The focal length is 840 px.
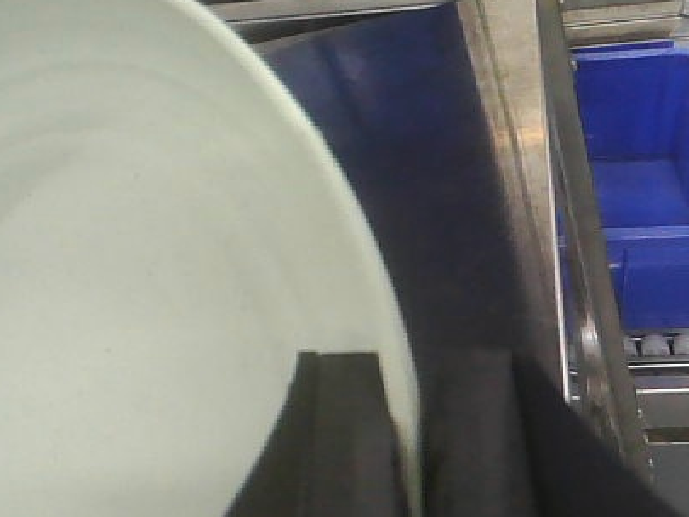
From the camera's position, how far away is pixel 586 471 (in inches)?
3.35

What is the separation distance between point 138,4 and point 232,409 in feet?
0.235

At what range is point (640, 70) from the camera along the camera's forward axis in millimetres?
1084

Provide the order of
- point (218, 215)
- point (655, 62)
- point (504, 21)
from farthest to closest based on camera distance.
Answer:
point (655, 62)
point (504, 21)
point (218, 215)

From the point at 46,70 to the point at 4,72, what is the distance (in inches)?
0.41

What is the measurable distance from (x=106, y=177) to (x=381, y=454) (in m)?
0.097

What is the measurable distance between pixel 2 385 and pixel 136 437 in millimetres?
35

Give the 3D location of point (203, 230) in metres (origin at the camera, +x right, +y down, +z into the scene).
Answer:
(-0.026, -0.005, 0.155)

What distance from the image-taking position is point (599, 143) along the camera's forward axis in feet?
3.957

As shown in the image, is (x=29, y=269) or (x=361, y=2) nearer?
(x=29, y=269)

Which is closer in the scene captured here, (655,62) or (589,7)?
(589,7)

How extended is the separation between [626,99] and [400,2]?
2.215ft

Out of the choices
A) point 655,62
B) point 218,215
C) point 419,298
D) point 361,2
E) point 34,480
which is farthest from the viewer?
point 655,62

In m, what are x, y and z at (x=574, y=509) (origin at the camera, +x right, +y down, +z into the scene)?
(0.022, 0.024, 0.080)

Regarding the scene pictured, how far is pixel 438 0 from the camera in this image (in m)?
0.553

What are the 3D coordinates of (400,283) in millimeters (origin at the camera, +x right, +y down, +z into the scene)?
(24, 11, 361)

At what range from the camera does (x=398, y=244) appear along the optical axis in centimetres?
38.4

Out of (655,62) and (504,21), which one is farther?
(655,62)

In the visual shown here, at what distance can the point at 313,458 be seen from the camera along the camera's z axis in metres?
0.092

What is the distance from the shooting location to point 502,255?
0.359 meters

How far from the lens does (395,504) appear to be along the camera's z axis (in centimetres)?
8.6

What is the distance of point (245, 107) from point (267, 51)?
43.3 centimetres

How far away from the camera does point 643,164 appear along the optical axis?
1.228 m
